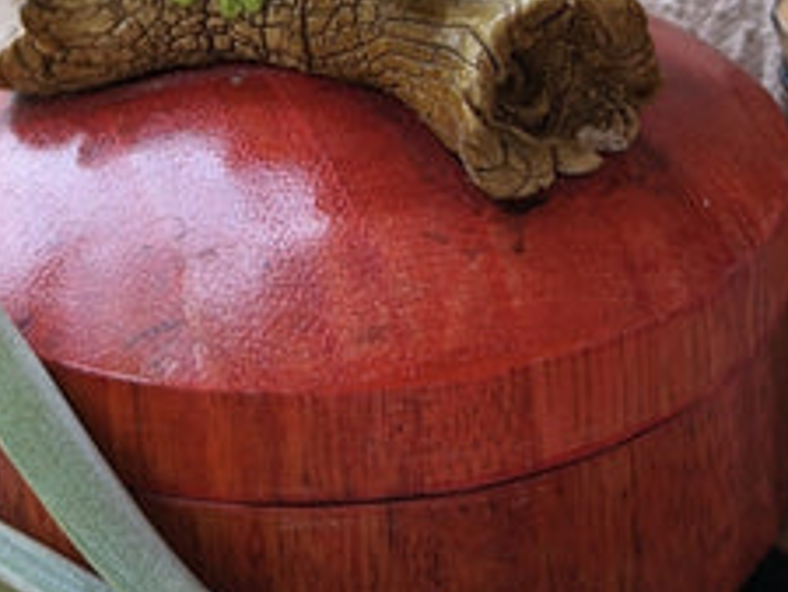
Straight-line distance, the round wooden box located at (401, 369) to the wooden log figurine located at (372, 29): 0.055 m.
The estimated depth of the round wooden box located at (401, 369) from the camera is 0.473 m.
